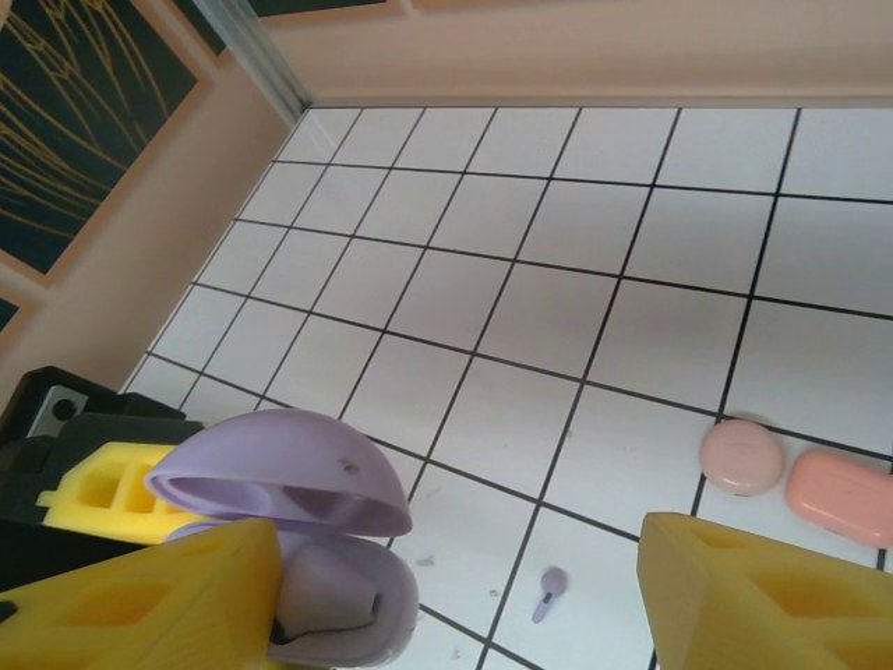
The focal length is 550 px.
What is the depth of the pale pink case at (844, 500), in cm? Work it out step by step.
Real size ≈ 4.2 cm
Endpoints: (832, 531), (859, 465)
Size in pixels = √((859 - 832)² + (531 - 465)²) = 71 px
Distance from the camera = focal length · real size / size in pixels = 550 · 4.2 / 71 = 32.5 cm
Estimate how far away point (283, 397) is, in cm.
54.2
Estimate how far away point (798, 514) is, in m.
0.331
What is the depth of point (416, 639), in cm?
38.9
